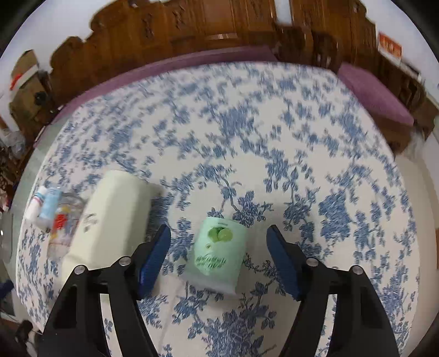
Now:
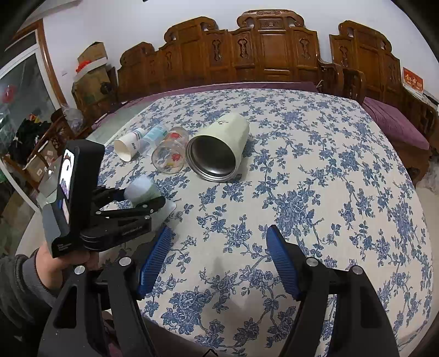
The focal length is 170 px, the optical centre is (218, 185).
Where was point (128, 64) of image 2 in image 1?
[57, 66]
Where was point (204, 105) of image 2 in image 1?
[114, 115]
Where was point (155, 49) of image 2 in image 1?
[83, 41]
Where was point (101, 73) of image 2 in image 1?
[33, 83]
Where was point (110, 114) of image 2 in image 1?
[47, 126]
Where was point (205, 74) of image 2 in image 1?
[137, 56]
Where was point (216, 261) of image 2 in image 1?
out of view
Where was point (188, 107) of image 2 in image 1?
[97, 122]
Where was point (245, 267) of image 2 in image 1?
out of view
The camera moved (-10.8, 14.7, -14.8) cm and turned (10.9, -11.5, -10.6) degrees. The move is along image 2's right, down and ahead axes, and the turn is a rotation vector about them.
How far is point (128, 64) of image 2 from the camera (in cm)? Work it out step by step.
In image 1: (57, 66)
Lens distortion: too large to triangulate
Depth by eye ≈ 136.4 cm
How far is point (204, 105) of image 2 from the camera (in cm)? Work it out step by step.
In image 1: (114, 115)
Lens distortion: too large to triangulate
Depth by eye ≈ 57.5 cm
